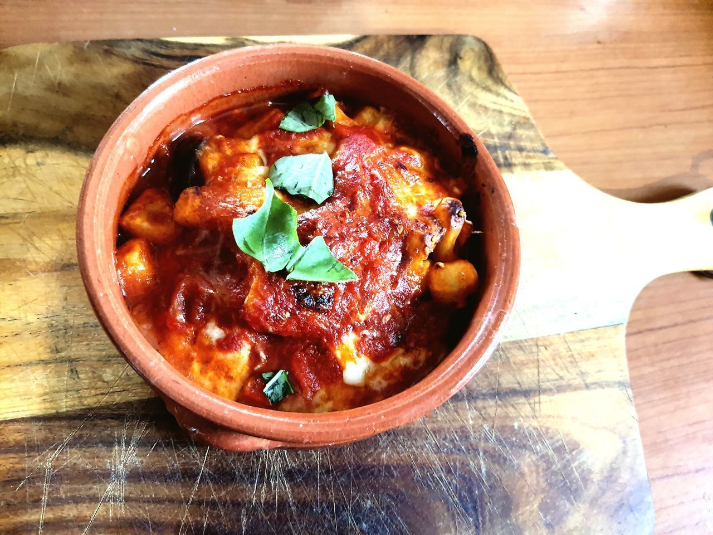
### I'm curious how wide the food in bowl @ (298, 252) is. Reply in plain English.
I'd estimate 12.5 centimeters.

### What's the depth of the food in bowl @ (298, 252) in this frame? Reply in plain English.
27.2 centimeters or so.

